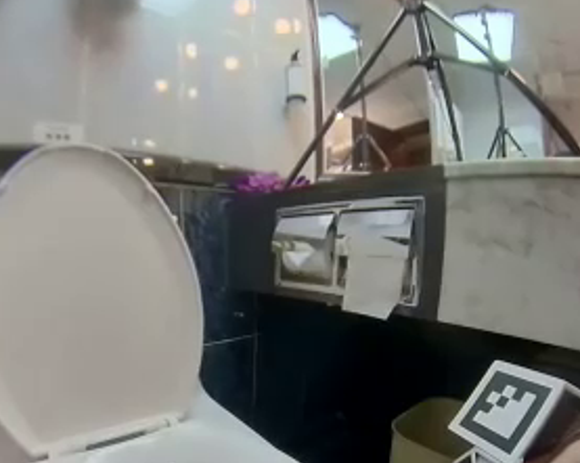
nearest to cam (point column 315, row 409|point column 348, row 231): point column 348, row 231
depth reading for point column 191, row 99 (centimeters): 78.8
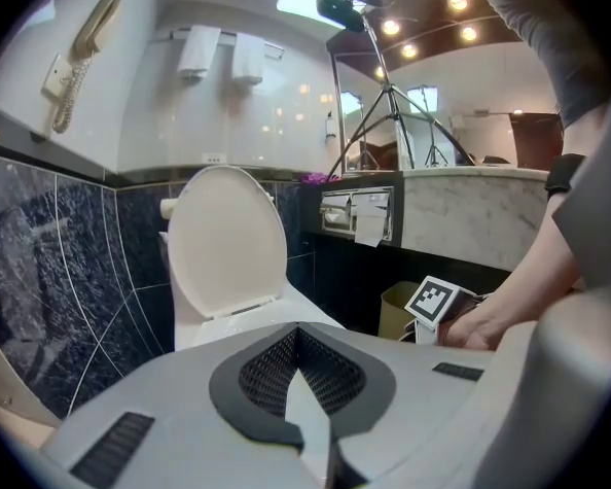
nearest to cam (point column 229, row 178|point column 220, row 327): point column 220, row 327
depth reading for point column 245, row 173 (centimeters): 45.8
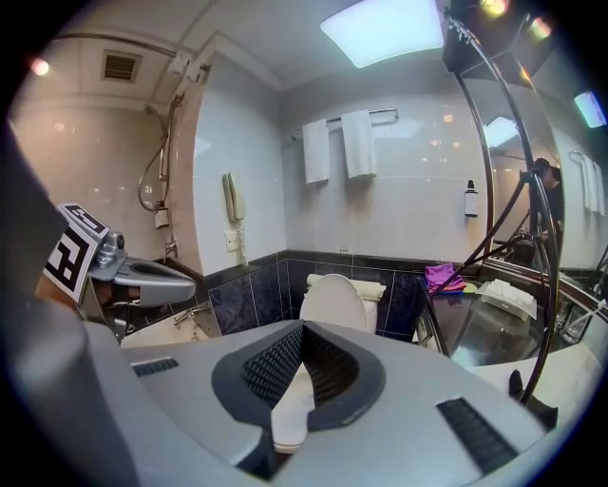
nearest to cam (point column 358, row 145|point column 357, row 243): point column 358, row 145
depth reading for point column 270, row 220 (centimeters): 84.8
